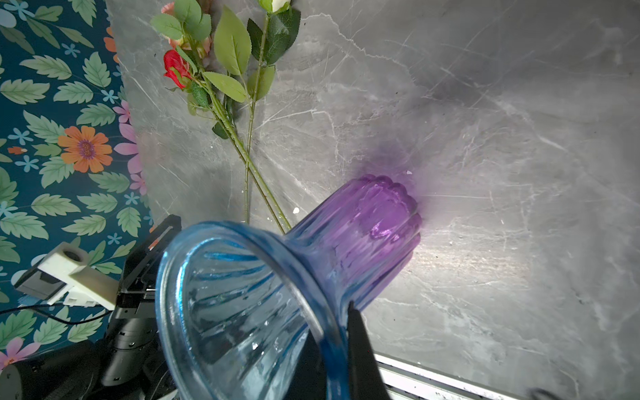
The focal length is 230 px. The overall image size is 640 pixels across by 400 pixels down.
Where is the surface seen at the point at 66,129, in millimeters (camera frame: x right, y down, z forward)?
(-576, -151, 556)

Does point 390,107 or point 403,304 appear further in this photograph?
point 403,304

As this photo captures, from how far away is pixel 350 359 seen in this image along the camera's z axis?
0.069 m

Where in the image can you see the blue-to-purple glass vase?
(374, 222)

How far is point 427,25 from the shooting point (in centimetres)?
21.7

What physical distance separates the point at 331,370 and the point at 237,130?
15.05 inches

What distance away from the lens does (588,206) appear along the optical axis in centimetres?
17.8

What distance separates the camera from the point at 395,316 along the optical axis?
296mm

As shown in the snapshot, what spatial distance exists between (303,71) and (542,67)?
0.251 meters

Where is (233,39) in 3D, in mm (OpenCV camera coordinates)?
(-103, -182, 277)

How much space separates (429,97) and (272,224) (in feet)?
0.936

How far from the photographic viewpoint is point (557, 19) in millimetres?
168

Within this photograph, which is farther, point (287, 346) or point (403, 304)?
point (403, 304)

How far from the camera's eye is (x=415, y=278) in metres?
0.272

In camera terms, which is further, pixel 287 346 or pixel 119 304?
pixel 119 304

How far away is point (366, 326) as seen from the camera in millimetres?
322

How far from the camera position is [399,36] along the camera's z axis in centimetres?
23.3

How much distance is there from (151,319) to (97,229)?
1.470ft
